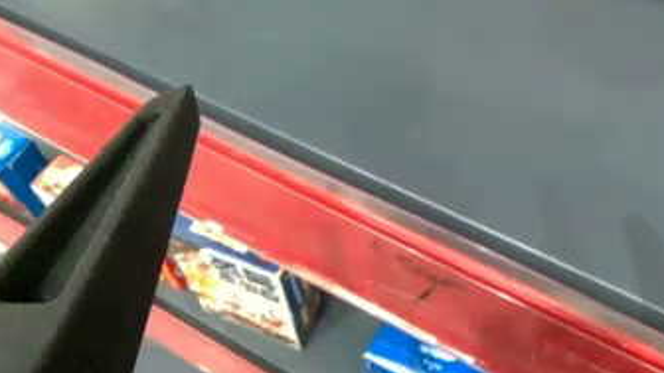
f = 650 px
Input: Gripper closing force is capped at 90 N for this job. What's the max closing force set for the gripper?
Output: 90 N
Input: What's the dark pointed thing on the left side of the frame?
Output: A gripper finger
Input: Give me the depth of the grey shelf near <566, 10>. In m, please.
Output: The distance from the camera to the grey shelf near <566, 10> comes out to 0.262 m.
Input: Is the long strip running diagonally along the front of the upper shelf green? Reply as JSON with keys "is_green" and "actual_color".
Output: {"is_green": false, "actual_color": "red"}
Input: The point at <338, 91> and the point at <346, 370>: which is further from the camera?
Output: Of the two, the point at <338, 91> and the point at <346, 370>, the farther is the point at <346, 370>.
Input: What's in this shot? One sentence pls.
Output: A tilted view of grey shelving with red front edges, with an empty upper surface, a few colourful boxes on the level below, and a dark pointed gripper finger on the left.
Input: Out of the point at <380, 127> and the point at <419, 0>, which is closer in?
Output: Between the point at <380, 127> and the point at <419, 0>, the one closer to the camera is the point at <380, 127>.
